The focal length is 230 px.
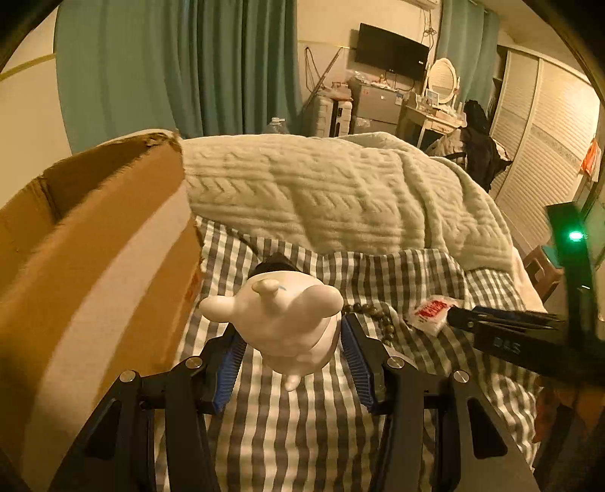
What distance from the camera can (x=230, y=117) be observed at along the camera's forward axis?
183.1 centimetres

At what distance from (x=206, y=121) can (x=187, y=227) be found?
218.7 centimetres

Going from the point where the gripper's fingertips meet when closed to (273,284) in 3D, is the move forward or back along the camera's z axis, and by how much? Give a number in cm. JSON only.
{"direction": "back", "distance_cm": 5.1}

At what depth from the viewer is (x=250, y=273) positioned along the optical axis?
28.3cm

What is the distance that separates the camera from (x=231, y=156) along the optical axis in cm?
28.7

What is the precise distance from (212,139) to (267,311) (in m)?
0.316

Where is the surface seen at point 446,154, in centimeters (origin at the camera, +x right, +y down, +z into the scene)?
(110.8, -75.3, 128.6)

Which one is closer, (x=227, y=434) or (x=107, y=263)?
(x=107, y=263)

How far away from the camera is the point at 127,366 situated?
0.086 metres

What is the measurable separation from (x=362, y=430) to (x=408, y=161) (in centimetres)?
37.8

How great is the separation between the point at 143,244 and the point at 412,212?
0.319 meters

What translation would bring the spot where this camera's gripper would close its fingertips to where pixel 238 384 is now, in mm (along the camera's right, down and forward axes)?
(-47, 73, 44)

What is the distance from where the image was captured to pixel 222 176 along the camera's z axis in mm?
283

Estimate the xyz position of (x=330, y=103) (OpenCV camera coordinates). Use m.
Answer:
(0.281, -1.158, 1.445)

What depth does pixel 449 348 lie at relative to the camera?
194 millimetres

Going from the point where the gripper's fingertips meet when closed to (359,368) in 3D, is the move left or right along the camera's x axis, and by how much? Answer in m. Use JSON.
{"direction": "right", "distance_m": 0.025}

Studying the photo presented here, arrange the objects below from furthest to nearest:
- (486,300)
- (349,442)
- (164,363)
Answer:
(486,300) > (349,442) > (164,363)

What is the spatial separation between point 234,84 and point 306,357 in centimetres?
226.9

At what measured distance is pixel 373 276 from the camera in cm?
29.6

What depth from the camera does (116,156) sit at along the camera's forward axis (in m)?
0.138

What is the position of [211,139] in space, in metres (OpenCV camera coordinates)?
(-0.122, -0.180, 0.303)

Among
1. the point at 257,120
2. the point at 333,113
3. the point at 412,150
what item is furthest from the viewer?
the point at 257,120

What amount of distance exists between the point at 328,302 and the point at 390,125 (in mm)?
2108

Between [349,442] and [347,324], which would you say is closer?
[347,324]

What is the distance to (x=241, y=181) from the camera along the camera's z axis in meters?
0.286

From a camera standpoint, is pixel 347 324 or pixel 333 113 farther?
pixel 333 113

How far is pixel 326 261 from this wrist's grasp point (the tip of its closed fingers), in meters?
0.184
